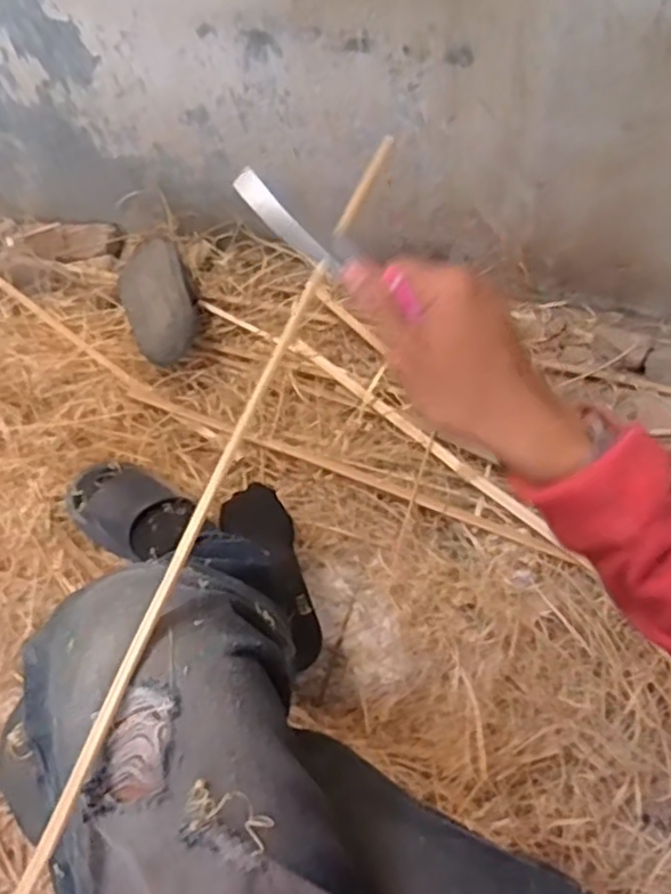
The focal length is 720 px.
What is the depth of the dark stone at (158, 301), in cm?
114.5
